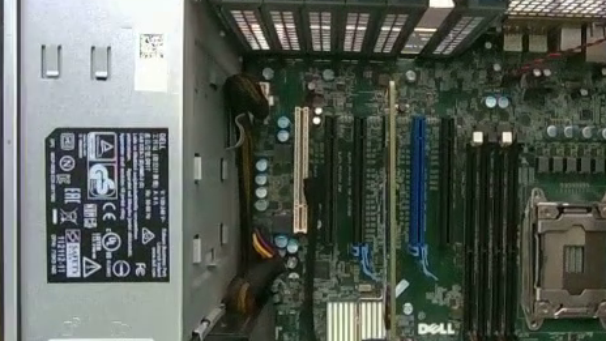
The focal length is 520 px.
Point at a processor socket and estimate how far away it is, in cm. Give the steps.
Position in the image: (572, 241)
Edge pixels: (573, 204), (573, 318)
Apparent span = 318 - 204 = 114 px
True span ≈ 8.2 cm
Distance from the camera = focal length * true span / apparent span = 520 * 8.2 / 114 = 37.4 cm
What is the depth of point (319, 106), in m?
0.361
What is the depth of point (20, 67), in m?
0.207
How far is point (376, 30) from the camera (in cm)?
29.8
